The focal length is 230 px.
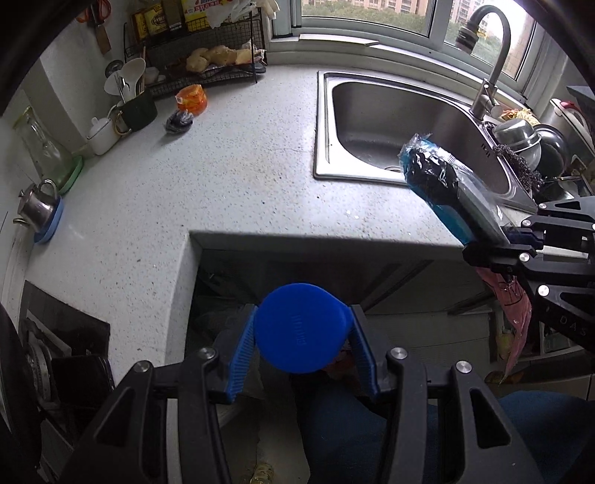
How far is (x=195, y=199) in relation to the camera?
0.901 feet

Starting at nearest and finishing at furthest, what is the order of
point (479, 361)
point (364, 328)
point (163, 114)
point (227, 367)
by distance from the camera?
1. point (227, 367)
2. point (364, 328)
3. point (163, 114)
4. point (479, 361)

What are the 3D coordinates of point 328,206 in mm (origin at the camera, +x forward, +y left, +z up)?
(263, -33, 50)

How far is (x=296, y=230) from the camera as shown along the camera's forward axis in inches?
9.86

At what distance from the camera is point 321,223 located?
0.254m

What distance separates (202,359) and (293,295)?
53 mm

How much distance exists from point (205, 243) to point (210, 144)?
17.2 centimetres

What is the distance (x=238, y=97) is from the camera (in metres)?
0.394

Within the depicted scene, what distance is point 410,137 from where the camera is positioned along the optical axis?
565 millimetres

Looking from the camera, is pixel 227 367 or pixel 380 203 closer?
pixel 227 367

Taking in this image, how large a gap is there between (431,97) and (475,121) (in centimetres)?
13.6

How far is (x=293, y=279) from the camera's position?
0.480 m

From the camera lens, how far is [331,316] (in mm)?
105

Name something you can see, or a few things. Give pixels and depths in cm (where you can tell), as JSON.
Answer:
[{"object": "crumpled dark wrapper", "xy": [179, 120], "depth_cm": 32.3}, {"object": "wire rack", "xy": [208, 43]}, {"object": "orange packet", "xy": [192, 98], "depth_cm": 33.4}, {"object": "round blue cap", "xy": [302, 327], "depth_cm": 10.4}, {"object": "speckled counter", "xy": [223, 179], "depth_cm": 28.8}]

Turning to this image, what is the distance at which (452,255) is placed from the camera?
25.7cm

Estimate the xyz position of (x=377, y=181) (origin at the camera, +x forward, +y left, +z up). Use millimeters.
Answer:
(276, -100, 89)

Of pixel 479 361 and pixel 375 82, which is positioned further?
pixel 479 361

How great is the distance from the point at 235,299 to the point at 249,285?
0.180 meters
